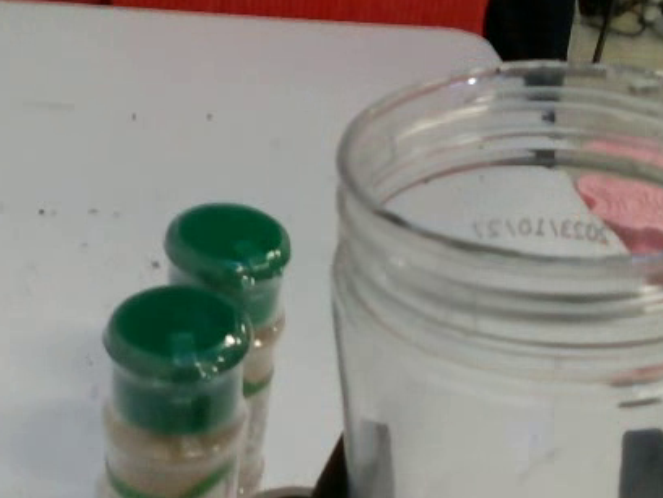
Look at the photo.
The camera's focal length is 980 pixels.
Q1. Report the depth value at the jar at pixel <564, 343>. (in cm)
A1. 11.6 cm.

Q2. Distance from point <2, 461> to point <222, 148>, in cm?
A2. 25.7 cm.

